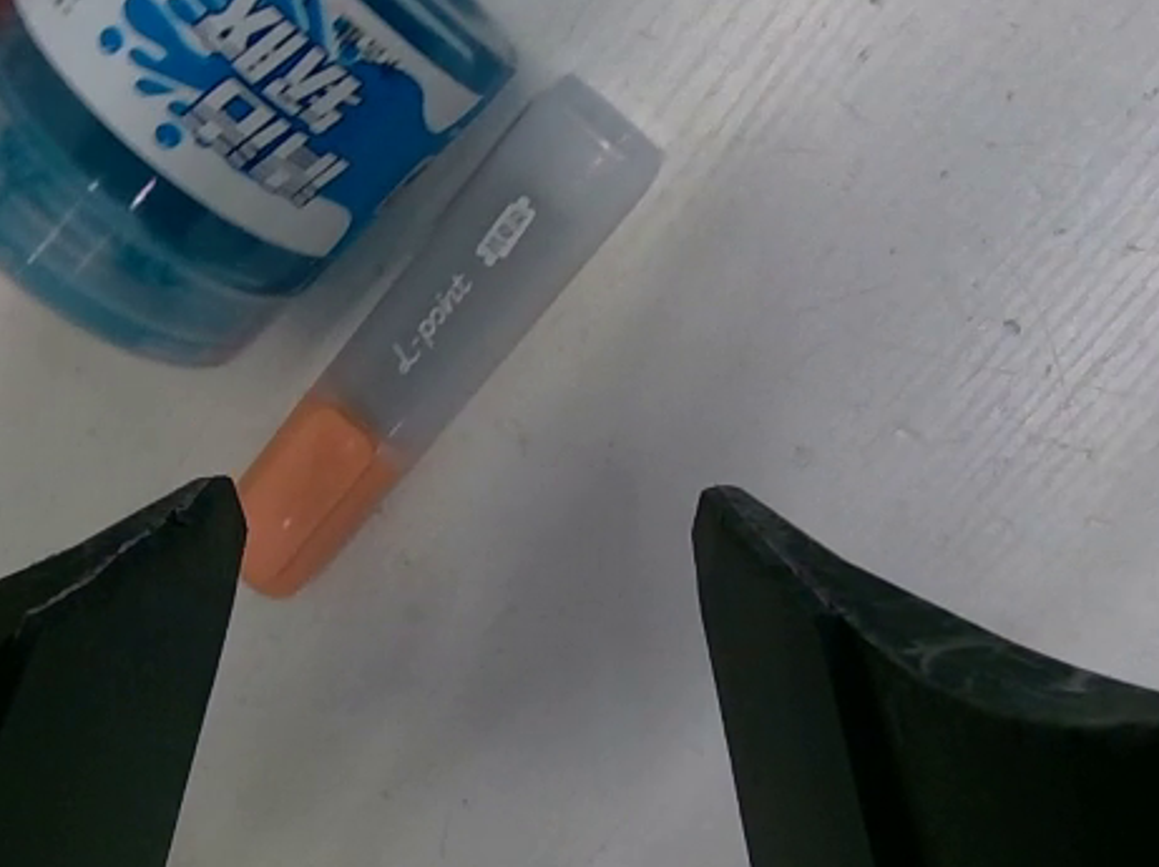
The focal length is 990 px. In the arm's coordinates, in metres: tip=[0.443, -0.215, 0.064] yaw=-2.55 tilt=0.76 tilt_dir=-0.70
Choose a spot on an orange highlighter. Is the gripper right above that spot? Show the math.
Orange highlighter: pixel (443, 325)
Spot straight below the gripper: (530, 448)
Gap right in the image ≈ -0.014 m
Gap up in the image ≈ 0.024 m
Image right, in the arm's axes = (cos(yaw), sin(yaw)) = (cos(-2.55), sin(-2.55)) = (-0.830, -0.558)
Image up, in the arm's axes = (-sin(yaw), cos(yaw)) = (0.558, -0.830)
Move = gap right * image right + gap up * image up = -0.014 * (-0.830, -0.558) + 0.024 * (0.558, -0.830) = (0.025, -0.012) m
New position = tip + move = (0.443, -0.215) + (0.025, -0.012) = (0.468, -0.227) m
Length of the move = sqrt(0.025^2 + (-0.012)^2) = 0.028 m
Lined up (within 0.02 m)? 0.028 >= 0.02, so no
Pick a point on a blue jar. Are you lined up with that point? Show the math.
Blue jar: pixel (204, 61)
Spot straight below the gripper: (530, 448)
Gap right in the image ≈ -0.028 m
Gap up in the image ≈ 0.062 m
Image right, in the arm's axes = (cos(yaw), sin(yaw)) = (cos(-2.55), sin(-2.55)) = (-0.830, -0.558)
Image up, in the arm's axes = (-sin(yaw), cos(yaw)) = (0.558, -0.830)
Move = gap right * image right + gap up * image up = -0.028 * (-0.830, -0.558) + 0.062 * (0.558, -0.830) = (0.058, -0.036) m
New position = tip + move = (0.443, -0.215) + (0.058, -0.036) = (0.501, -0.251) m
Length of the move = sqrt(0.058^2 + (-0.036)^2) = 0.068 m
Lined up (within 0.02 m)? 0.068 >= 0.02, so no
